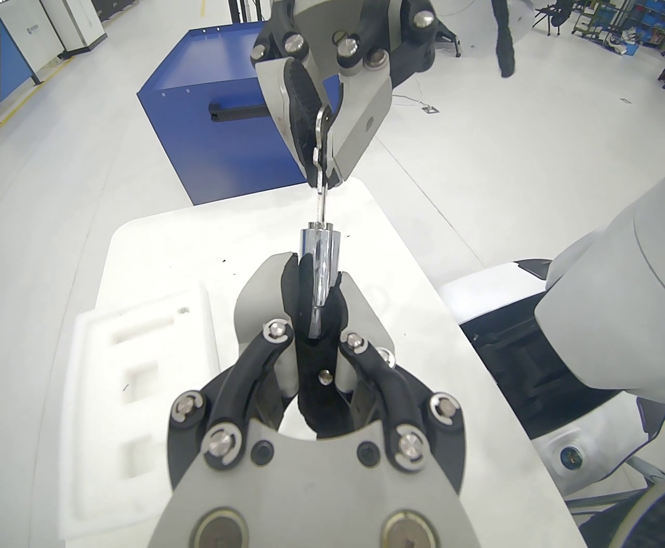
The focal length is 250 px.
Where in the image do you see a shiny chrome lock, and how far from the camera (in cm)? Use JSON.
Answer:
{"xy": [320, 264], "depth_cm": 11.3}

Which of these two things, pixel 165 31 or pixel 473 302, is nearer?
pixel 473 302

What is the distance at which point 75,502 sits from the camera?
247 millimetres

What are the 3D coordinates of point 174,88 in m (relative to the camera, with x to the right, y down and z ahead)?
(-0.285, -0.378, 0.468)

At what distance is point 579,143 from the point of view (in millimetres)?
1895

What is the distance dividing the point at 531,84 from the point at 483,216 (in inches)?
100.42

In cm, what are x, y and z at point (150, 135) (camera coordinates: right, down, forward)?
(-141.3, -120.7, 201.0)

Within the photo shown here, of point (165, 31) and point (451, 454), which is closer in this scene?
point (451, 454)

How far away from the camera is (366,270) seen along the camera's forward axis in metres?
0.472

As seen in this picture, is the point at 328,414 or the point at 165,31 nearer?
the point at 328,414

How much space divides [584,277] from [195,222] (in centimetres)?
68.6

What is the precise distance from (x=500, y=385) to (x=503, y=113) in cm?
263.0

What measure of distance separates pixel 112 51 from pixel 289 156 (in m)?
5.575

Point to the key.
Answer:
(322, 201)

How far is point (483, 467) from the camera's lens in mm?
290

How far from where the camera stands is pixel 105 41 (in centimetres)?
406.2

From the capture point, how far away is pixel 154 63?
9.889 feet

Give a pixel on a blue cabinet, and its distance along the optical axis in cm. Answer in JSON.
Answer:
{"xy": [218, 129], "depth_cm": 53.2}

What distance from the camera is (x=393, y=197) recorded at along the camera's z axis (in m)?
1.537

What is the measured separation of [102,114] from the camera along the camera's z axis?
230.0 cm
